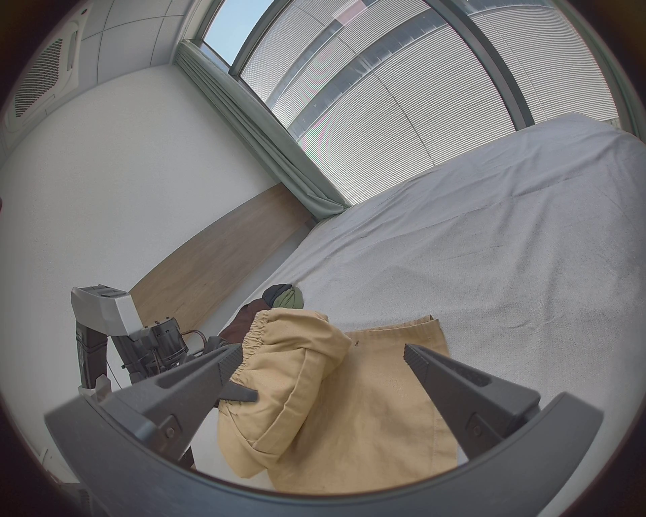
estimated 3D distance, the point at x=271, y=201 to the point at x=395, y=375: 1316 millimeters
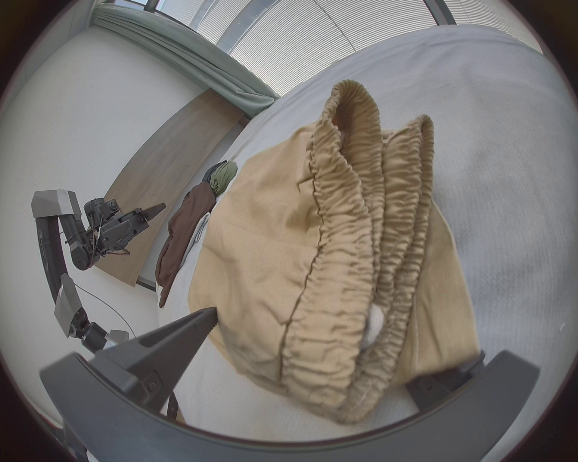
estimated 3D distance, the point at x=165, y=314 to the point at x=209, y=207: 311 millimeters
